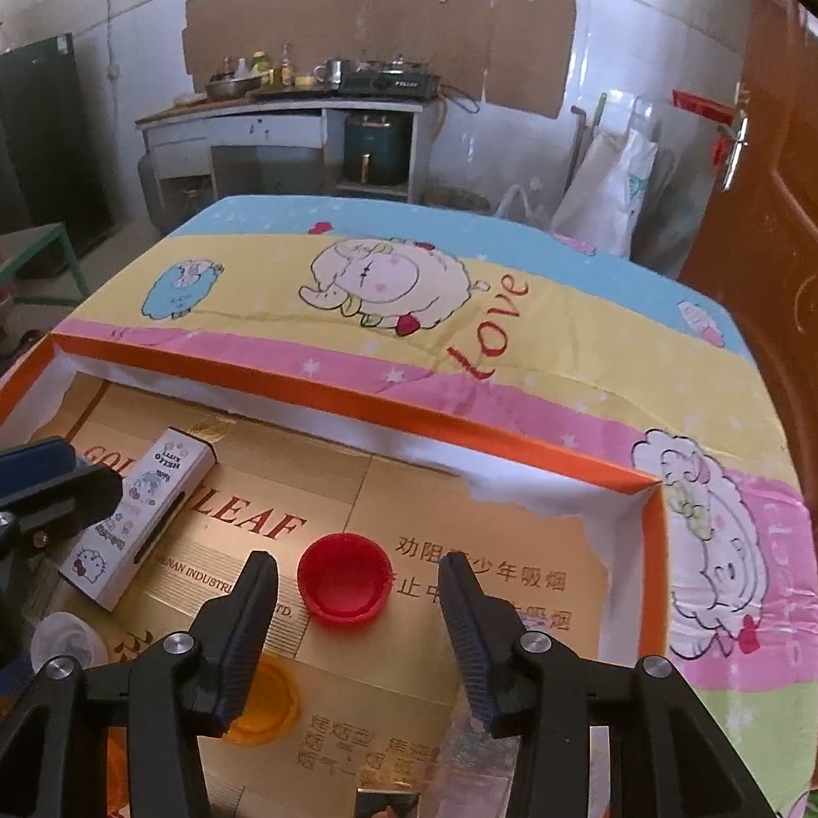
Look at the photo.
### Identify the one closer to the camera: the yellow lid or the red bottle cap. Answer in a sentence.
Of the yellow lid and the red bottle cap, the lower depth value goes to the yellow lid.

### teleop here, will the red bottle cap fit between the pads at 1.7cm open? True or false?
false

